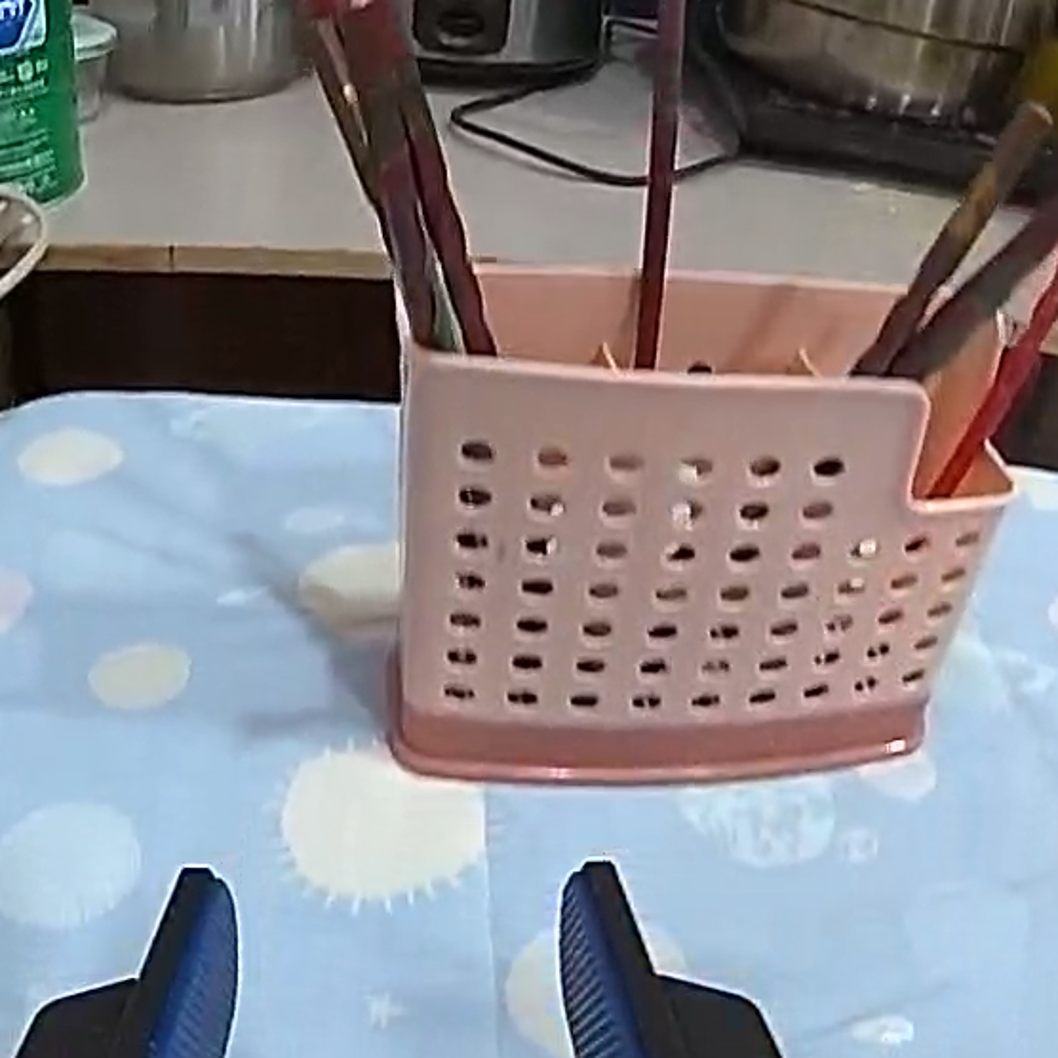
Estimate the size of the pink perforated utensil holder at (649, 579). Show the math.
Actual size: about 15.8 cm
Opposite edges: (694, 778), (713, 276)
Size in the image = sqrt((713 - 694)^2 + (778 - 276)^2) = 502 px
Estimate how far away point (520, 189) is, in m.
0.680
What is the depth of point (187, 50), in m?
0.775
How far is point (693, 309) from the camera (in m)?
0.334
